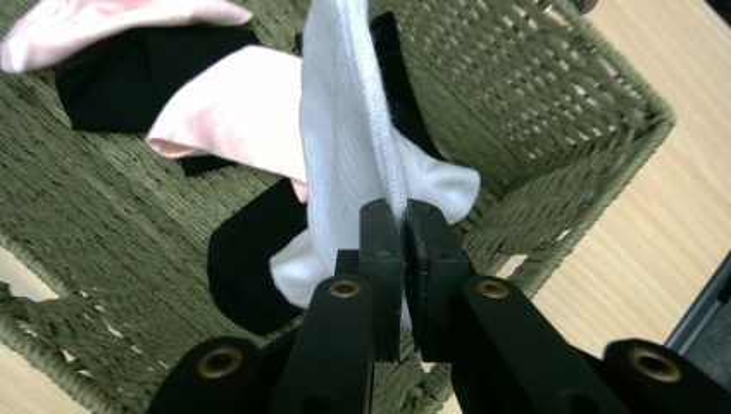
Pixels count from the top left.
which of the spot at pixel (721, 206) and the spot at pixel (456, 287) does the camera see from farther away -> The spot at pixel (721, 206)
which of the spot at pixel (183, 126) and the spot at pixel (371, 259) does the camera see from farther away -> The spot at pixel (183, 126)
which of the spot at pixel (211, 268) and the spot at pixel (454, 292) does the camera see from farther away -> The spot at pixel (211, 268)
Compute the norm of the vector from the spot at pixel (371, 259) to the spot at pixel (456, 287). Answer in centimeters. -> 1.9 centimeters
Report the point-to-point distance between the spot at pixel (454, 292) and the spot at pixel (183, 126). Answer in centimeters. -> 19.7 centimeters
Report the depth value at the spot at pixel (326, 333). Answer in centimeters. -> 6.1 centimeters
